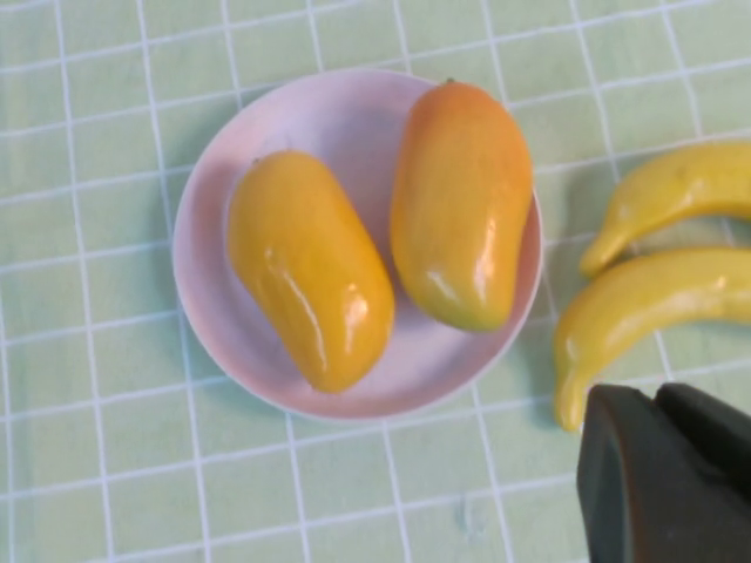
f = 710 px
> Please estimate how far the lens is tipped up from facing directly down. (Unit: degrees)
14°
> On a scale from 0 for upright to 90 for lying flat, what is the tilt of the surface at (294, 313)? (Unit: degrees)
50°
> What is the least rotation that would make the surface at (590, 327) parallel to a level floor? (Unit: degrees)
20°
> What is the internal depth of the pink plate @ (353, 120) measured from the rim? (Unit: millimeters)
18 mm
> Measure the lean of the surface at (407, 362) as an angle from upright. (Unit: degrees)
83°
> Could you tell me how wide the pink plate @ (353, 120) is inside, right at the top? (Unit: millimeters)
177 mm
